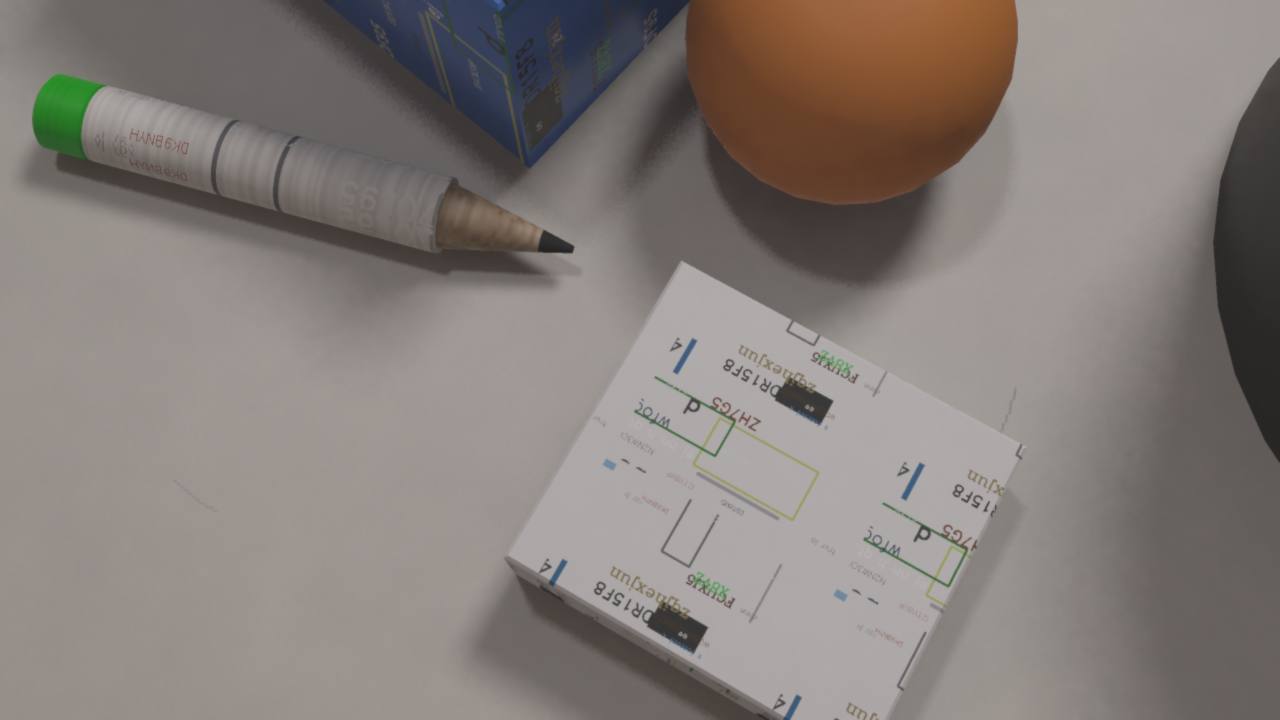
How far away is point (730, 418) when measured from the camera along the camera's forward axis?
0.306 m

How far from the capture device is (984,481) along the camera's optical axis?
0.302 metres

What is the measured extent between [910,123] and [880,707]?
4.78 inches

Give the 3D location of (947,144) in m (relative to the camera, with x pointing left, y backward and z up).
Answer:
(-0.067, -0.306, 0.047)

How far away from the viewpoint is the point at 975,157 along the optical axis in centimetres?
35.3

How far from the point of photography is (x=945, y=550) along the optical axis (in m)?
0.298

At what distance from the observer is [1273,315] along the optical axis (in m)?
0.314

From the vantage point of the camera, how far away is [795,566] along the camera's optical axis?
11.69 inches

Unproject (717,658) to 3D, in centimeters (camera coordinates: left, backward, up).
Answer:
(-1.6, -29.2, -6.2)

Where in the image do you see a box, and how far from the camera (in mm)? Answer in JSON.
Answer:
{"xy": [765, 508], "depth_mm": 300}

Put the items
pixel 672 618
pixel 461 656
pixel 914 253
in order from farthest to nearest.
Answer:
pixel 914 253 → pixel 461 656 → pixel 672 618

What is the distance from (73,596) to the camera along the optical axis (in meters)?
0.325

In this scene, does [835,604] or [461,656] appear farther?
[461,656]

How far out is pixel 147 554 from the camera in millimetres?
327

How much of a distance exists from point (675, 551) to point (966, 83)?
0.116 meters

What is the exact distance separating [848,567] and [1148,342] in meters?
0.102

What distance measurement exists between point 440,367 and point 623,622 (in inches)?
3.25

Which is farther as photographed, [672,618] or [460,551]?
[460,551]
